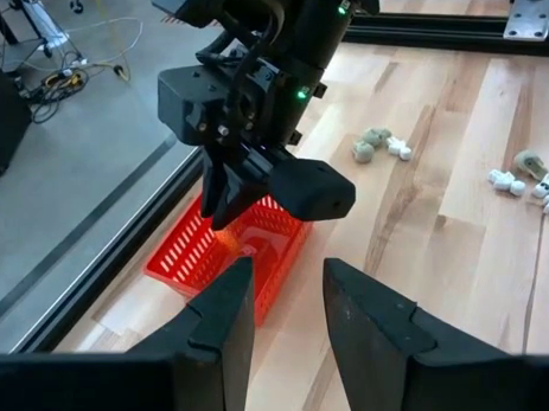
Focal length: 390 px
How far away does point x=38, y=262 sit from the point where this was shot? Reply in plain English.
The camera sees point x=38, y=262 at a depth of 1564 millimetres.
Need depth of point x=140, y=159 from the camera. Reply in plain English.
The camera is separated from point x=140, y=159 by 1915 millimetres.
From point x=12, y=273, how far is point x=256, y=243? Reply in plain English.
From point x=12, y=273 to point x=256, y=243 it is 1603 millimetres.
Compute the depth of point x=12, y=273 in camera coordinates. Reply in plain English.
The image puts point x=12, y=273 at a depth of 1548 millimetres.
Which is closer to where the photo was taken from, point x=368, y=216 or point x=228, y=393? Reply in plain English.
In this photo, of point x=368, y=216 and point x=228, y=393, the one closer to the camera is point x=228, y=393.
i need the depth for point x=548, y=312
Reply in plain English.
From where the picture was taken, point x=548, y=312 is about 308 millimetres away.
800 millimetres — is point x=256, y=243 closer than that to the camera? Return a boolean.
True
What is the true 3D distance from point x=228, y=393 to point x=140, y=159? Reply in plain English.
In the real scene, point x=228, y=393 and point x=140, y=159 are separated by 1989 millimetres, point to point.
